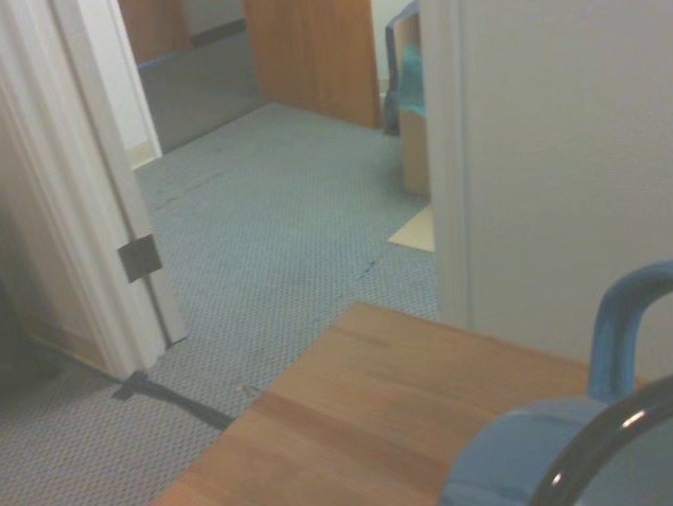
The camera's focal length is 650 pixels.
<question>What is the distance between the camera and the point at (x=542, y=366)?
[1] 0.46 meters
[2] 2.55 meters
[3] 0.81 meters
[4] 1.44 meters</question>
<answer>1</answer>
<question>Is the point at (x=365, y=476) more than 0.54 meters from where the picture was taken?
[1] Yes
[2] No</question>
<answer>2</answer>
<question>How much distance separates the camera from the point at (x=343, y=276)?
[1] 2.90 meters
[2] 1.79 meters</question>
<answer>2</answer>
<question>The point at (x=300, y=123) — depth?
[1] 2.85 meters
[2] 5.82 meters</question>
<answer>1</answer>
